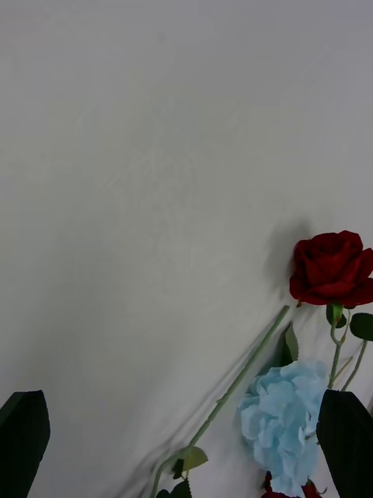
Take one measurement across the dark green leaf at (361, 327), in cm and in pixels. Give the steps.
Real size ≈ 3.2 cm
Opposite edges: (361, 313), (361, 338)
Apparent size = 338 − 313 = 25 px
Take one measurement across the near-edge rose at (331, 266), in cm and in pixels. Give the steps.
Real size ≈ 7.7 cm
Opposite edges: (331, 233), (331, 302)
Apparent size = 302 − 233 = 69 px
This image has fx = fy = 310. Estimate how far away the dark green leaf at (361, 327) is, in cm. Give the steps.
Depth = focal length × real size ÷ apparent size = 310 × 3.2 ÷ 25 = 39.7 cm
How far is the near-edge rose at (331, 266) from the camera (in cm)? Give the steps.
Depth = focal length × real size ÷ apparent size = 310 × 7.7 ÷ 69 = 34.6 cm
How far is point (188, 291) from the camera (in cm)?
28.5
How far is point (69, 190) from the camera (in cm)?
20.7
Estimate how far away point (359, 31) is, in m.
0.343
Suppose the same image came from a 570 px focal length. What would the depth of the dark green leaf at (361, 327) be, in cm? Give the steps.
Depth = focal length × real size ÷ apparent size = 570 × 3.2 ÷ 25 = 73.0 cm
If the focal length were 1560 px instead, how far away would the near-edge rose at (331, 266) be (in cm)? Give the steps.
Depth = focal length × real size ÷ apparent size = 1560 × 7.7 ÷ 69 = 174.1 cm
